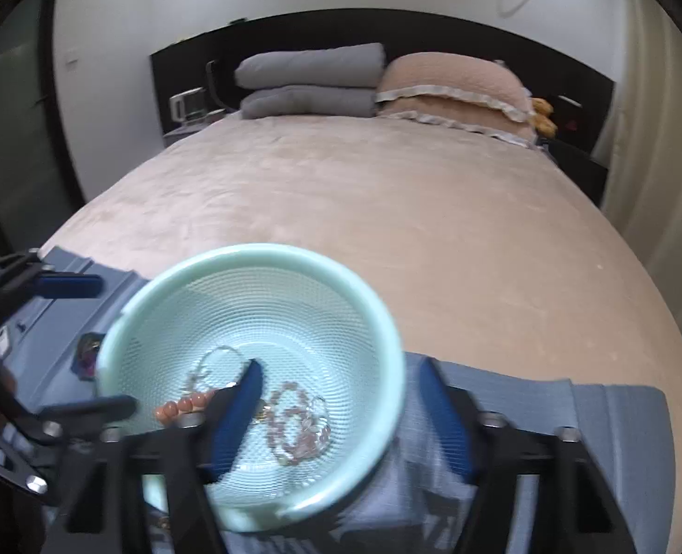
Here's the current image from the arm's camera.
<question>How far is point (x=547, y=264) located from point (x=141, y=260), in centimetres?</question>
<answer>58.5 cm.</answer>
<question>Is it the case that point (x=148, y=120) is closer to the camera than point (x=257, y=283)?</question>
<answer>No.</answer>
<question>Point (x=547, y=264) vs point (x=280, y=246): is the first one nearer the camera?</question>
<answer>No.</answer>
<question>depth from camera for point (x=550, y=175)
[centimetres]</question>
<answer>67.2 cm.</answer>
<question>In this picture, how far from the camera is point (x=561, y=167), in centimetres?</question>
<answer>93.8 cm.</answer>
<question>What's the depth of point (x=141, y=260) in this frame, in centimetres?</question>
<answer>33.8 cm.</answer>
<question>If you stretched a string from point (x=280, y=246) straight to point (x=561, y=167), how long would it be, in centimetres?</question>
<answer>134.8 cm.</answer>
